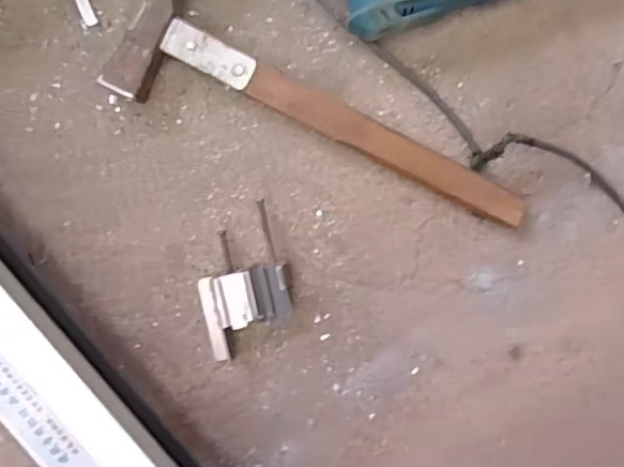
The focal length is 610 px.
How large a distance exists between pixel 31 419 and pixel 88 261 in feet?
0.415

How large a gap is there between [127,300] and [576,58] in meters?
0.401

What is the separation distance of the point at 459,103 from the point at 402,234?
113 mm

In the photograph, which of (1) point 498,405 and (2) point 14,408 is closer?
(2) point 14,408

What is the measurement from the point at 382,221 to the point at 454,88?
0.119 meters

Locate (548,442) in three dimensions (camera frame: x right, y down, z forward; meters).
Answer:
(0.192, 0.169, 0.489)

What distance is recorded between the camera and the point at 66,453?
1.268 feet

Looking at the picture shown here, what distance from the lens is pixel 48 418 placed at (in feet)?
1.259

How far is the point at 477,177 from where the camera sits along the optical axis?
45.9cm

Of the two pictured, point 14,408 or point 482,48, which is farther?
point 482,48

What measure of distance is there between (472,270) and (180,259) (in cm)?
22.6

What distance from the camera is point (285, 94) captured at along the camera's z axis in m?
0.437

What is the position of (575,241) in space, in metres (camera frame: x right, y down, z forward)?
(0.214, 0.007, 0.477)

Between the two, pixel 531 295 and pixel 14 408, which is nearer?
pixel 14 408

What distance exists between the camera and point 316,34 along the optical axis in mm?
460

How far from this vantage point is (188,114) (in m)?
0.463

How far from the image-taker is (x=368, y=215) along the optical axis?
47.4 centimetres

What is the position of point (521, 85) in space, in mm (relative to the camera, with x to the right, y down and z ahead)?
(169, -119, 468)

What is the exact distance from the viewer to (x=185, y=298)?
476 millimetres

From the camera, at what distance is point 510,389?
0.488 meters

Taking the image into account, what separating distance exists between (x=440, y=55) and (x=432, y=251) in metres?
0.155
